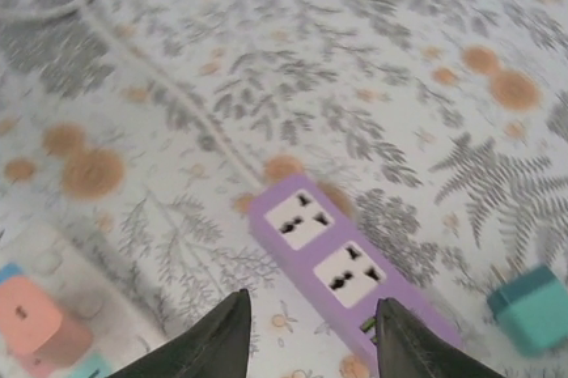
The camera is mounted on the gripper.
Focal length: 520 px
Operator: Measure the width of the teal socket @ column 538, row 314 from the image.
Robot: 0.046 metres
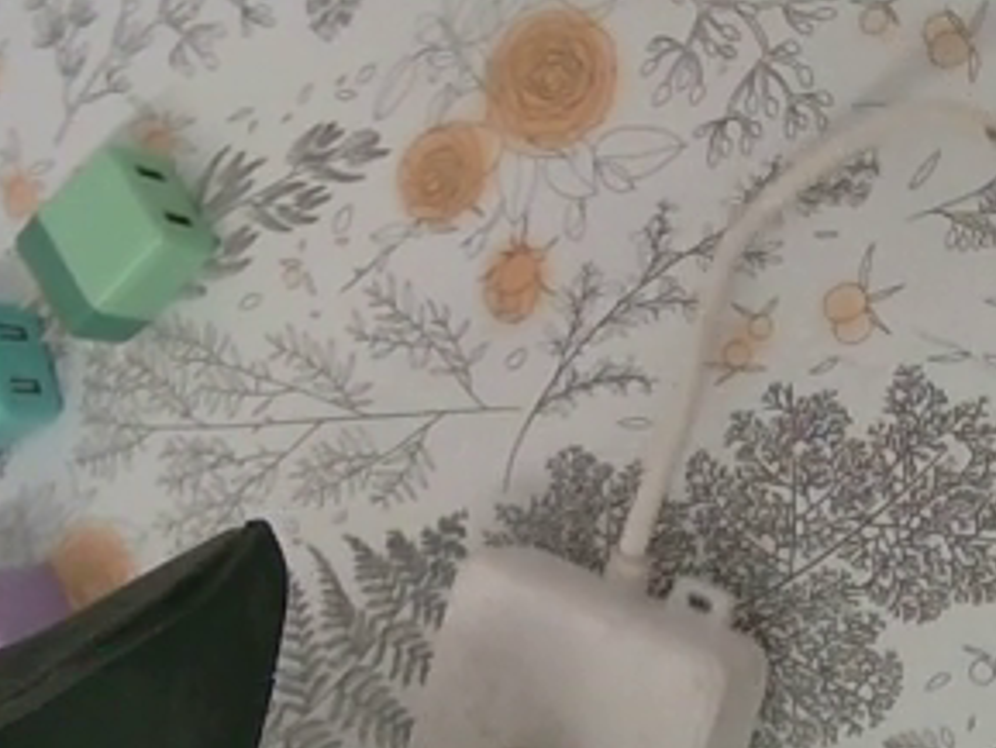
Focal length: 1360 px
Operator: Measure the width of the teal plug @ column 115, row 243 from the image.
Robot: 0.053 metres
